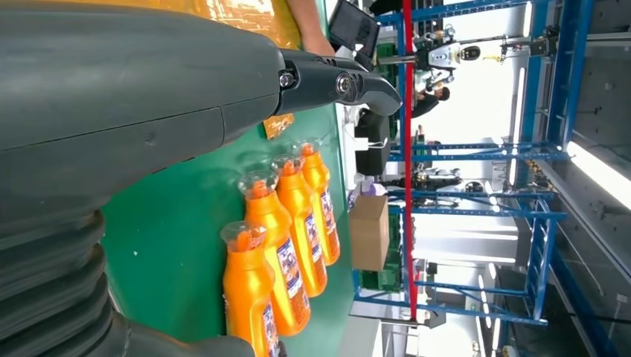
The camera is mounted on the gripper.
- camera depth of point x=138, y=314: 32 centimeters
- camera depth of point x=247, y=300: 42 centimeters
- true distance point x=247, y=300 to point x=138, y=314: 13 centimeters
